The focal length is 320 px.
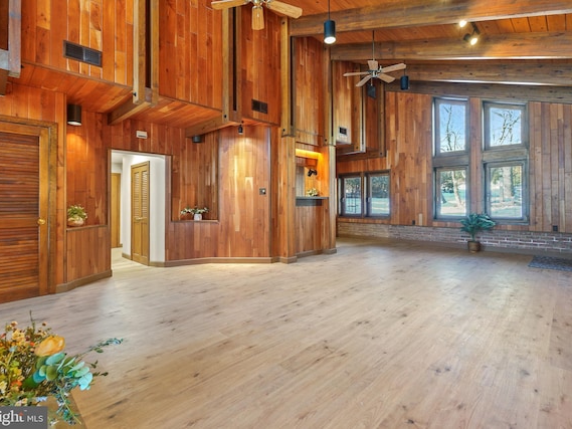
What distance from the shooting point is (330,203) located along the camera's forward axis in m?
7.04

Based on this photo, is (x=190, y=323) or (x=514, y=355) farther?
(x=190, y=323)

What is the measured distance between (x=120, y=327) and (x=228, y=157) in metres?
3.90

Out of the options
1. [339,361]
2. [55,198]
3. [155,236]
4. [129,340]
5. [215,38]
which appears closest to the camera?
[339,361]

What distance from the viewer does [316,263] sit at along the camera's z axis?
6035mm

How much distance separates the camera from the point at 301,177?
306 inches

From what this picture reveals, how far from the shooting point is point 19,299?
13.1 ft

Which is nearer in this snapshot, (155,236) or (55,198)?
(55,198)

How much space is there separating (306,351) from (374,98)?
830 centimetres

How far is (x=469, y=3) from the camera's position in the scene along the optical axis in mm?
4295

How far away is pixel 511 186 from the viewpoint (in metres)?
7.18

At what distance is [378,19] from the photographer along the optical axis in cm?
517

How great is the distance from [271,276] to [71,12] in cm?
411

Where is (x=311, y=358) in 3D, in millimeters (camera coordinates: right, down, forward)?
(188, 1057, 2344)

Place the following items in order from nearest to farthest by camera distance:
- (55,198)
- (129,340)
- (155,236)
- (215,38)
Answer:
(129,340), (55,198), (215,38), (155,236)

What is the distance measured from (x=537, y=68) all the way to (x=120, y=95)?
694cm

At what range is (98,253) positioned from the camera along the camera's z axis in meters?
5.03

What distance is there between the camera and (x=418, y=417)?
1.66m

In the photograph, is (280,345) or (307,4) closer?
(280,345)

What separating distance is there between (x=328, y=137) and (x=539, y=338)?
209 inches

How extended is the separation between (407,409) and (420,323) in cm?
138

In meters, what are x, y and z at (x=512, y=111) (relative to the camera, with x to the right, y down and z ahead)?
(5.21, -2.38, 7.13)

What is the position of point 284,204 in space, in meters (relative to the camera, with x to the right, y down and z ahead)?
(-0.01, -0.19, 6.17)
